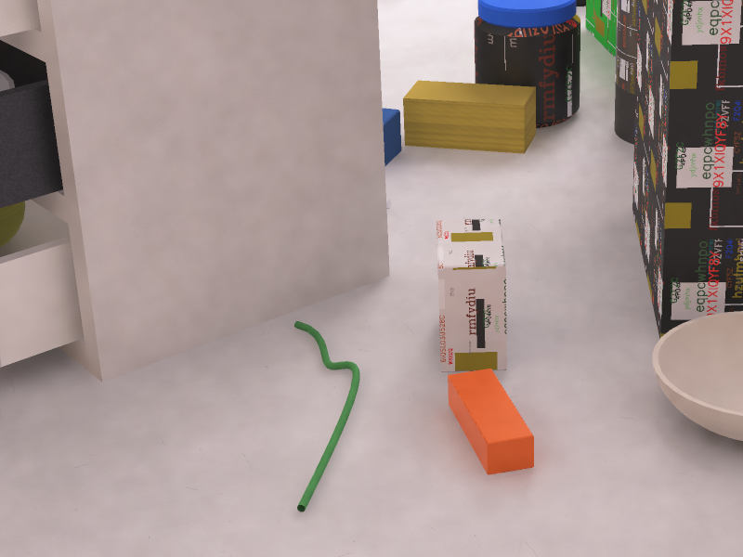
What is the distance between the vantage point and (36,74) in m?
0.987

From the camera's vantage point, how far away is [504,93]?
4.012 ft

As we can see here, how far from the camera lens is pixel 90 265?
2.938ft

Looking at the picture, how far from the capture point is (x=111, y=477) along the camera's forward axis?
0.835m

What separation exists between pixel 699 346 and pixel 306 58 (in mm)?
278

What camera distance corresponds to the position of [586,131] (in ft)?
4.101

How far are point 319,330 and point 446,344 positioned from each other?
0.096 meters

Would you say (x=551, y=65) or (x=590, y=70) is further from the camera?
(x=590, y=70)

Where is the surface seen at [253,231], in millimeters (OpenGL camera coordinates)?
(-70, 28, -957)

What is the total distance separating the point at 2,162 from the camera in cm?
87.2

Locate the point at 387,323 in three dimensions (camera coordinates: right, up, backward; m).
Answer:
(0.010, -0.027, -0.976)

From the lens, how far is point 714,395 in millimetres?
873

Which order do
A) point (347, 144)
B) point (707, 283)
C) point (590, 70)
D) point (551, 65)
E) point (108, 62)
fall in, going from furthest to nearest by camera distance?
point (590, 70), point (551, 65), point (347, 144), point (707, 283), point (108, 62)

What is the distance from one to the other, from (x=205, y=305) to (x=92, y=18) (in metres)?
0.192

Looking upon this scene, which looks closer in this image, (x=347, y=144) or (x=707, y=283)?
(x=707, y=283)

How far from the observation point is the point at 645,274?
1.020 meters

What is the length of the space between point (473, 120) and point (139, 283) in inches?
14.99
